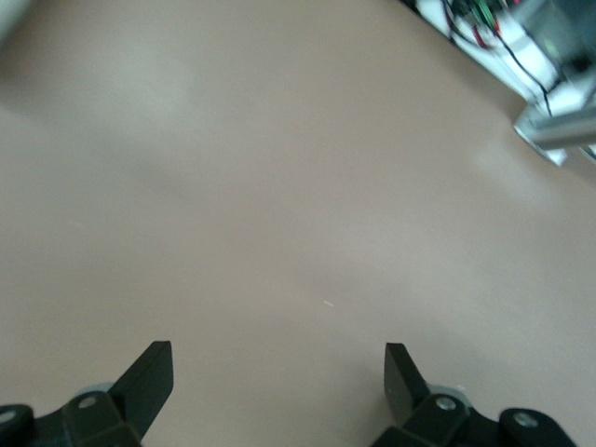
Find the real distance, not the image one, between the surface at (442, 106) and the surface at (270, 171). Answer in cm.
24cm
Find the real distance, not the image one, between the surface at (53, 122) and the surface at (408, 192). Answer in cm.
46cm
Find the real distance, not the image one, between the surface at (41, 212) and the surface at (307, 216). Answer in cm.
34cm
Compare the depth of the surface at (270, 171) and the surface at (507, 428); which is closer to the camera?
the surface at (507, 428)
How far off is the surface at (442, 106) from whoever took this picture, in cm?
48cm
What's the distance to the surface at (408, 192) from the camera position, in cm?
49cm
How far is the surface at (307, 216) from where the picture was taken, in cm?
48cm
Depth of the surface at (53, 122) from the viewer, in cm?
44cm
